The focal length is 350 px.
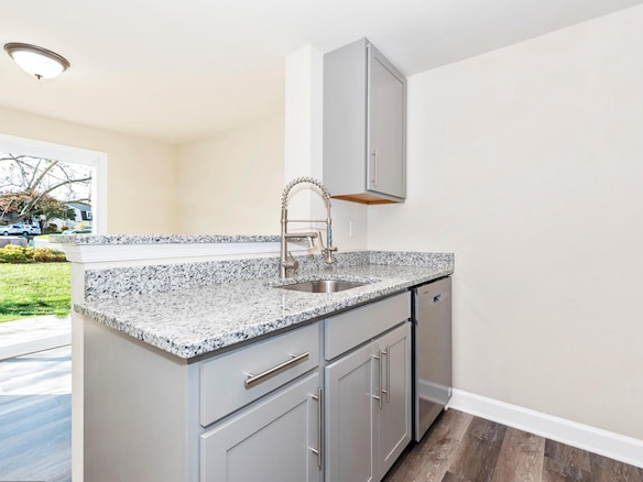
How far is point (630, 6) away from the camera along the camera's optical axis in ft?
5.78

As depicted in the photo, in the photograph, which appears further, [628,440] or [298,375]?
[628,440]

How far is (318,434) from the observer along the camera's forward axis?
1060 mm

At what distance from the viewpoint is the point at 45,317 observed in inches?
136

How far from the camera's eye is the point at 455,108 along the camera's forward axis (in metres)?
2.28

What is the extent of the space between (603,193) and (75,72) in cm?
349

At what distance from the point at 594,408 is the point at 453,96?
6.39 ft

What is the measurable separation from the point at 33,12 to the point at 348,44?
5.66ft

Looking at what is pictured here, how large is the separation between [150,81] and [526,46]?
2625 millimetres

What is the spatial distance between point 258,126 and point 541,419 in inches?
135

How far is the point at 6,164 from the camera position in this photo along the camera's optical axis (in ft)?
10.6

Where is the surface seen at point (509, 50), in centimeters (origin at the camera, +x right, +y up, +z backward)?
(111, 113, -210)

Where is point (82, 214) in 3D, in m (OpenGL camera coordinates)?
(-2.67, 0.30, -3.78)

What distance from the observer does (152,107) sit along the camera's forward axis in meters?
3.25

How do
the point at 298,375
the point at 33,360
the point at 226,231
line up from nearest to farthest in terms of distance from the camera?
the point at 298,375 < the point at 33,360 < the point at 226,231

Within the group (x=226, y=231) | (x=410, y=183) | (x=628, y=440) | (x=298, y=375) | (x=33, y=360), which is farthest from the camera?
(x=226, y=231)

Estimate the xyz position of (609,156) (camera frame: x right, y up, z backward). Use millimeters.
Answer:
(1449, 424, -1797)

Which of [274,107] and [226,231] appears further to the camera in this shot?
[226,231]

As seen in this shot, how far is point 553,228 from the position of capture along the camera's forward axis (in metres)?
1.94

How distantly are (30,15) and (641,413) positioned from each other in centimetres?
375

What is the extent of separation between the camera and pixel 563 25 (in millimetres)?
1913

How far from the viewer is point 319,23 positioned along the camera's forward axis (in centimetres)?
190
